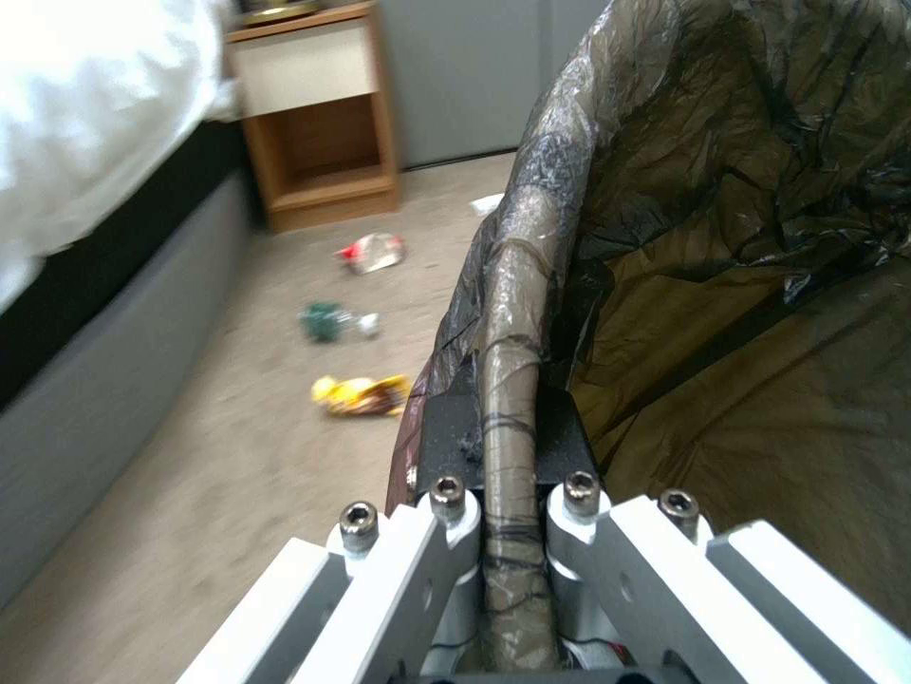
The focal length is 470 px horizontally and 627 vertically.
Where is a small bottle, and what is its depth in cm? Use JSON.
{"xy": [324, 319], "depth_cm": 95.4}
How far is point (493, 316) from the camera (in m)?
0.112
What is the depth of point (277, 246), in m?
1.294
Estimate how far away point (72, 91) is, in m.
0.686
